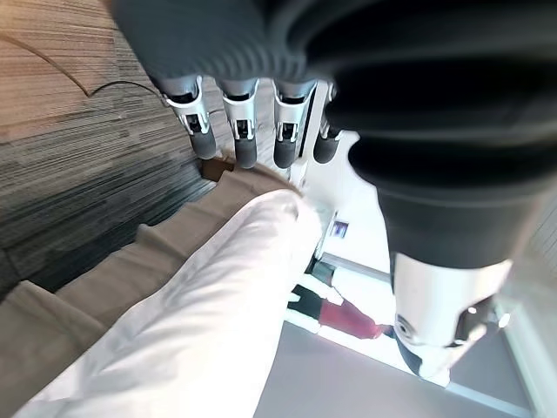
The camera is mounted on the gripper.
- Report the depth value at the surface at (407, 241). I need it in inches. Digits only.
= 3.8
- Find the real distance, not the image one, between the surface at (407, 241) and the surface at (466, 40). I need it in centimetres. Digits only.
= 6.4
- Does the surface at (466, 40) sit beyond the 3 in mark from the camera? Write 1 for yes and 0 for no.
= 0
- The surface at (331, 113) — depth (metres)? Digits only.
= 0.075
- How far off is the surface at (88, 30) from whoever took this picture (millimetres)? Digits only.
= 628
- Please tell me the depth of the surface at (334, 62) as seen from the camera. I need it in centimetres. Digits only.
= 6.3
